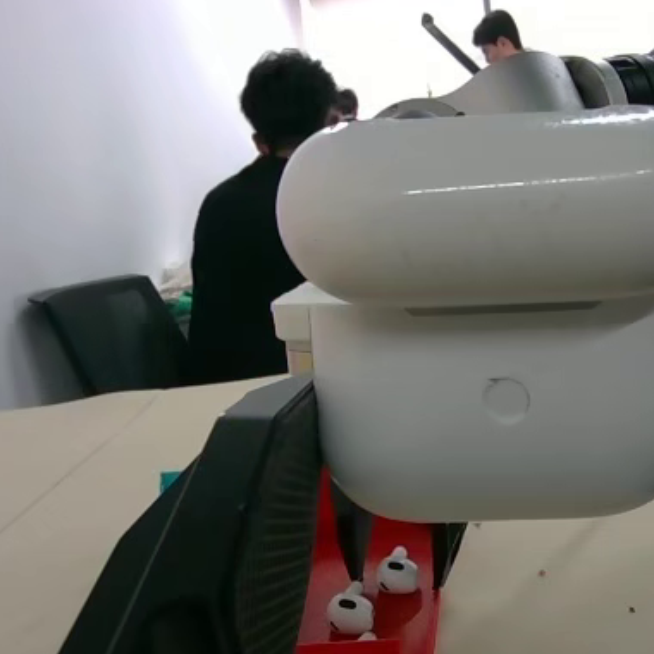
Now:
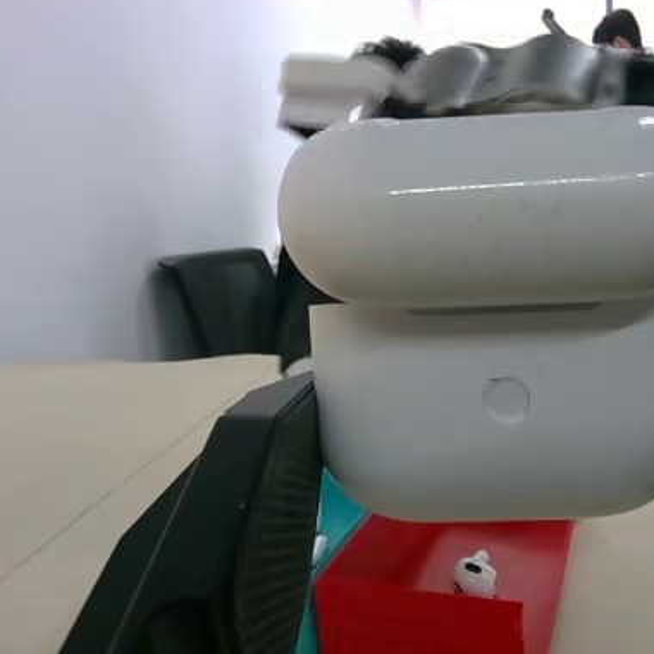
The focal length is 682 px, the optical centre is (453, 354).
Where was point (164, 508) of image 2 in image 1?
on the gripper
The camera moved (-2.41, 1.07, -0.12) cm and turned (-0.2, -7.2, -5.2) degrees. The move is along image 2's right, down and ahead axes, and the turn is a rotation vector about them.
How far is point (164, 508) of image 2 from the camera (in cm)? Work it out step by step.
Same point in image 1: it moves with the camera, so can't triangulate
Depth ≈ 6.8 cm
